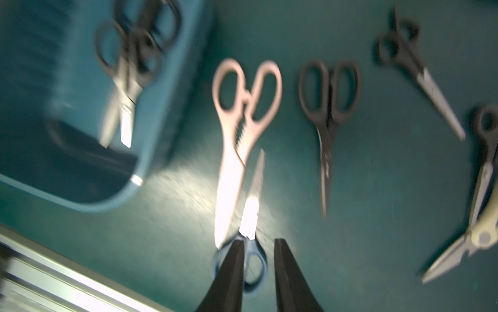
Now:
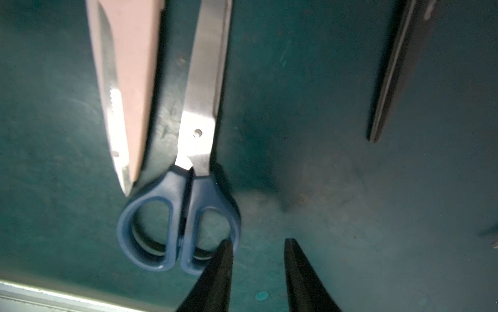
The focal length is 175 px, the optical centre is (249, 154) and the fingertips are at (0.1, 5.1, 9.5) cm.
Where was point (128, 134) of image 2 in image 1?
[224, 221]
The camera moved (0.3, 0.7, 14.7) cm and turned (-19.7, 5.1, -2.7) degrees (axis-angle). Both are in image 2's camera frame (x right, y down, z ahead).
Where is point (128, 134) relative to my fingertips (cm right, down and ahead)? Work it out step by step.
Same point in image 1: (224, 221)
Lens distortion: small
With the camera's turn undone = (224, 221) rotated by (19.7, -5.1, 2.7) degrees = (208, 157)
Shift in x = 208 - 128 = 80 px
Pixels from centre = 208 - 249 = -41 px
Depth = (focal length * move right - pixels from centre * move ahead) / shift = (175 * 0.3 - (-41) * 14.7) / 80 = (52.5 - (-602.7)) / 80 = 655.2 / 80 = 8.2 cm
Right of the camera = (x - centre x) * depth / focal length = (128 - 249) * 8.2 / 175 = -5.7 cm
Down from the camera = (y - centre y) * depth / focal length = (134 - 154) * 8.2 / 175 = -0.9 cm
Offset = (right, down, depth) - fingertips = (-5.7, -0.9, 8.2) - (0.1, 5.1, 9.5) = (-5.8, -6.0, -1.3) cm
Between the fingers? no
